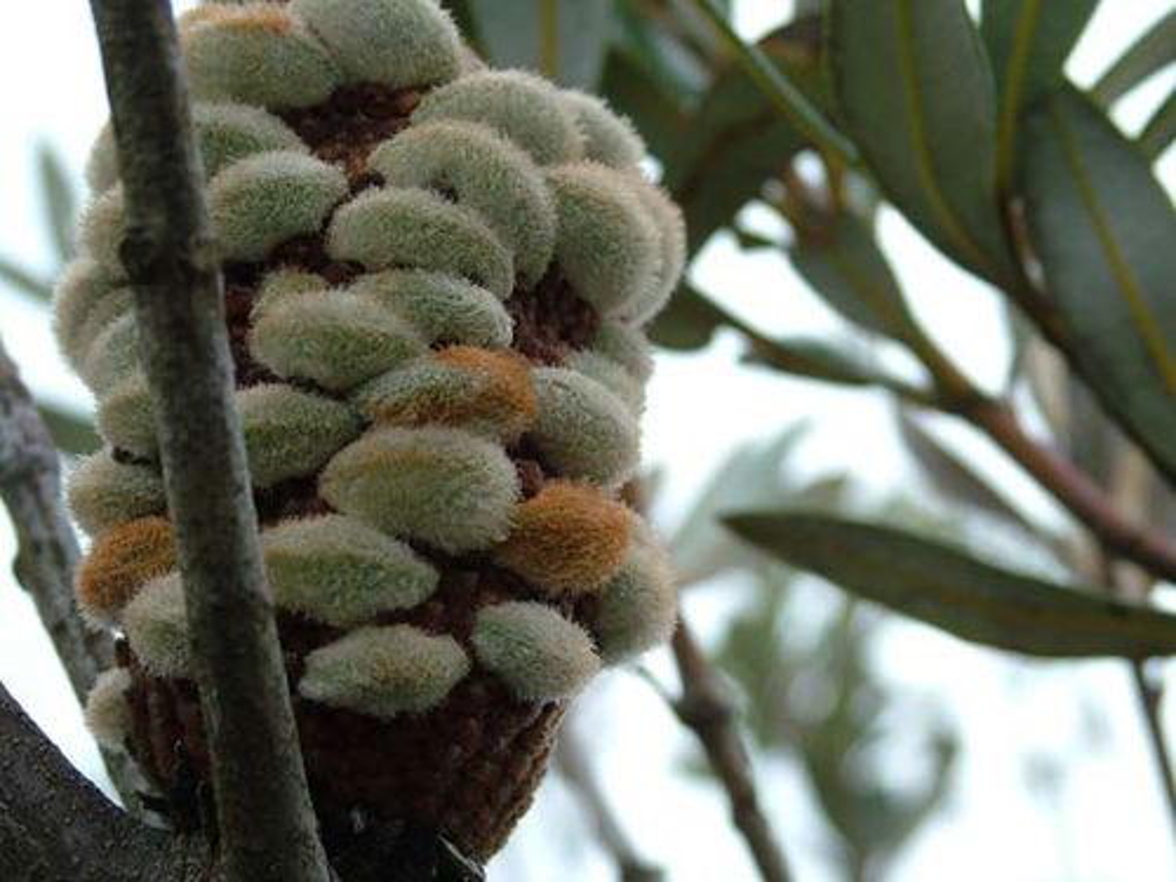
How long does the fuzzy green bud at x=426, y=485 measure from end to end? That's around 0.9in.
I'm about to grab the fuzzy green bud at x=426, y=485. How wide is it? Best guess: 0.6in.
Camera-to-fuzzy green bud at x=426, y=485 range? About 15.5in.
